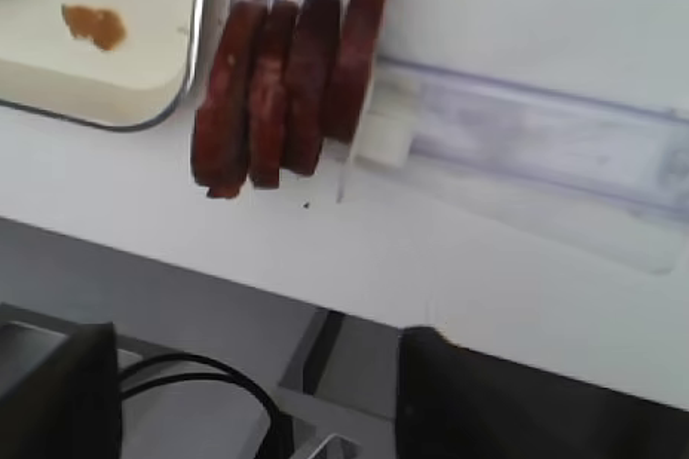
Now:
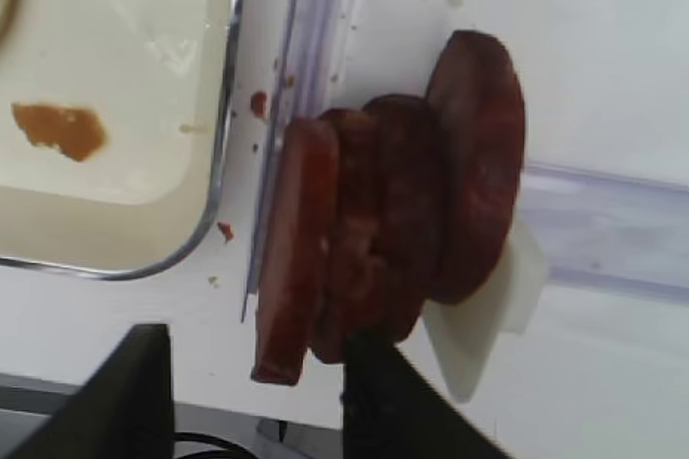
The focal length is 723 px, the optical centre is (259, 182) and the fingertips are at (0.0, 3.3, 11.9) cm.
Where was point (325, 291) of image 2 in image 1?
[244, 111]
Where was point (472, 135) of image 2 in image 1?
[351, 3]
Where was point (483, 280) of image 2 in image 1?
[358, 116]
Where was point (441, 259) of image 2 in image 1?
[325, 91]
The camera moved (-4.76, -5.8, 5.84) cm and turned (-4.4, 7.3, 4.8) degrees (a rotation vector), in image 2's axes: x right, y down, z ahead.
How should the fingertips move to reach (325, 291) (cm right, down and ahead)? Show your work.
Same point in image 1: (244, 111)
Lens distortion: small
Corrected for the turn = (244, 111) rotated by (4.4, -7.3, -4.8) degrees = (142, 59)
Parallax in y = 59 - 291 = -232 px
Pixels from centre = 59 - 182 = -123 px
Depth = (focal length · move down - pixels from centre · move ahead) / parallax = (723 · (-5.8) - (-123) · 5.84) / (-232) = (-4193.4 - (-718.32)) / (-232) = -3475.08 / (-232) = 15.0 cm
Right of the camera = (x - centre x) · depth / focal length = (325 - 259) · 15.0 / 723 = 1.4 cm
Down from the camera = (y - centre y) · depth / focal length = (291 - 182) · 15.0 / 723 = 2.3 cm
Offset = (right, down, depth) - fingertips = (1.4, 2.3, 15.0) - (0.0, 3.3, 11.9) = (1.4, -1.0, 3.1) cm
Would closing now pinch that exact spot? no
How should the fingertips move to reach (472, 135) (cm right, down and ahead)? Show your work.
Same point in image 1: (351, 3)
Lens distortion: small
Corrected for the turn = (351, 3) rotated by (4.4, -7.3, -4.8) degrees = (242, -59)
Parallax in x = 242 - 472 = -230 px
Pixels from centre = 242 - 259 = -17 px
Depth = (focal length · move right - pixels from centre · move ahead) / parallax = (723 · (-4.76) - (-17) · 5.84) / (-230) = (-3441.48 - (-99.28)) / (-230) = -3342.2 / (-230) = 14.5 cm
Right of the camera = (x - centre x) · depth / focal length = (472 - 259) · 14.5 / 723 = 4.3 cm
Down from the camera = (y - centre y) · depth / focal length = (135 - 182) · 14.5 / 723 = -0.9 cm
Offset = (right, down, depth) - fingertips = (4.3, -0.9, 14.5) - (0.0, 3.3, 11.9) = (4.3, -4.2, 2.6) cm
Would closing now pinch that exact spot? no
